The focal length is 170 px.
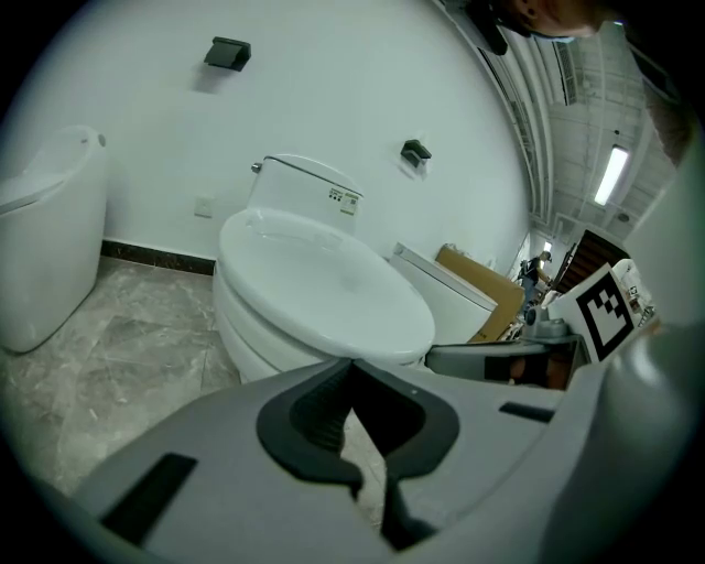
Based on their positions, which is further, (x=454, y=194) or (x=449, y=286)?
(x=454, y=194)

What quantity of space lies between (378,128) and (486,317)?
45.08 inches

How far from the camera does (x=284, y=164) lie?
1.435 ft

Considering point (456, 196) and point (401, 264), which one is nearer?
point (401, 264)

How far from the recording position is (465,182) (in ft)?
4.00

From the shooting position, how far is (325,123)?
0.64m

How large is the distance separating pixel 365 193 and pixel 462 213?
1.13m

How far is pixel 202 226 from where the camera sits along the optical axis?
2.017 ft

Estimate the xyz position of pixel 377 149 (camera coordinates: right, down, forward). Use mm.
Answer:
(153, -733, 804)

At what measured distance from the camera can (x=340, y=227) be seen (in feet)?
1.91

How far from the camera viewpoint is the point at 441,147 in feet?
3.11

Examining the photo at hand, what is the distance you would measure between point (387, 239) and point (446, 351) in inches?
43.33

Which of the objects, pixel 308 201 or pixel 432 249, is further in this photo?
pixel 432 249

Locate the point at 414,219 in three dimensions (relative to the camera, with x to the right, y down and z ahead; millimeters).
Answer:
(485, -438, 1172)

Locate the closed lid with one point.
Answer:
[329,286]

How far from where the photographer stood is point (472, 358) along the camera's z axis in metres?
0.10

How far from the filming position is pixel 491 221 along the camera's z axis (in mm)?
1781

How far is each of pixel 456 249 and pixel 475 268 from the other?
348 mm
